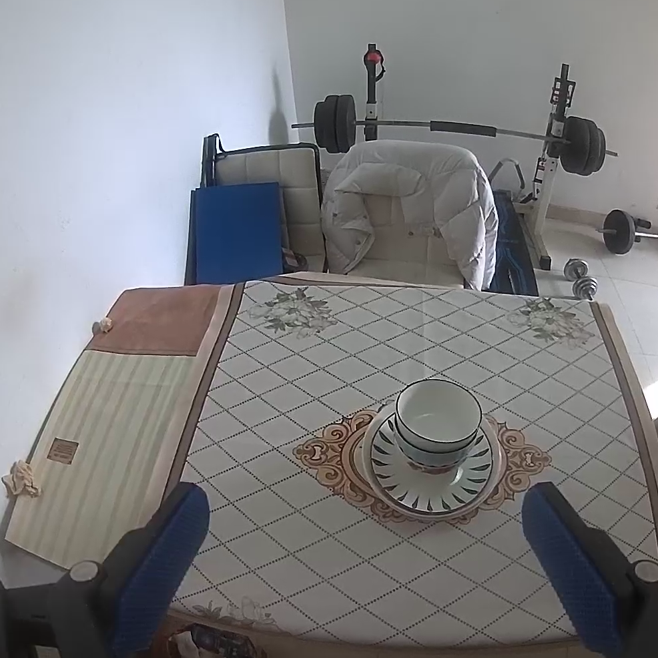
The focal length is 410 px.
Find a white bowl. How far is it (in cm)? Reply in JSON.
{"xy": [440, 416], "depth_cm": 52.1}
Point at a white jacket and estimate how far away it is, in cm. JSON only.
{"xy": [440, 184], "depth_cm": 117.6}
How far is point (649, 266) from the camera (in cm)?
207.9
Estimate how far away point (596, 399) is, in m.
0.661
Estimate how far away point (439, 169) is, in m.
1.151
